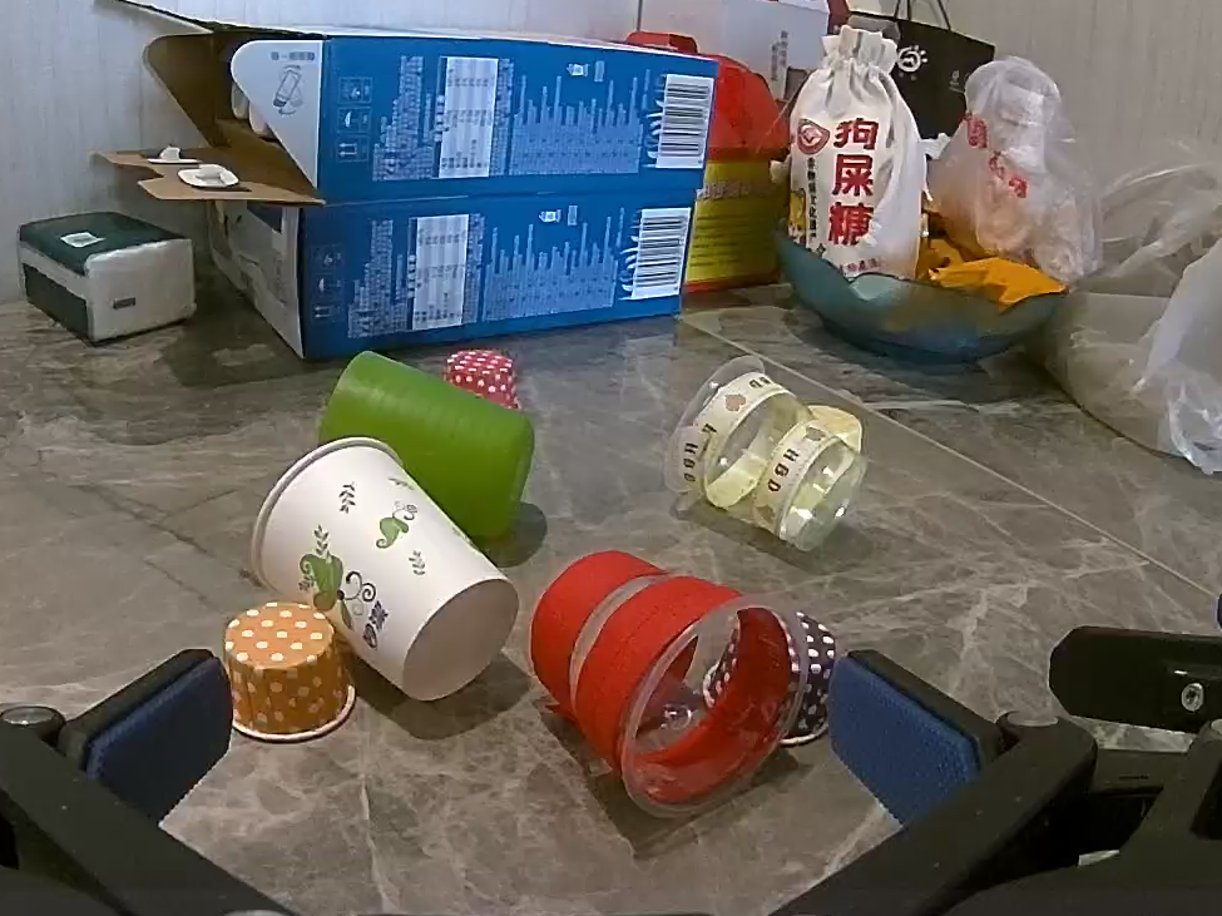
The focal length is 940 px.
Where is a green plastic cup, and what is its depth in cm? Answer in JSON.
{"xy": [435, 439], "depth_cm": 38.4}
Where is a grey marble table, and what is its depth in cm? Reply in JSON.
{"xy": [26, 460], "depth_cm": 44.5}
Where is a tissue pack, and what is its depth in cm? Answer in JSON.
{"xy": [107, 277], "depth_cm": 57.9}
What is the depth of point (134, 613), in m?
0.35
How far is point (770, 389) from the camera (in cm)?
42.3
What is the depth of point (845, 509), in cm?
43.0
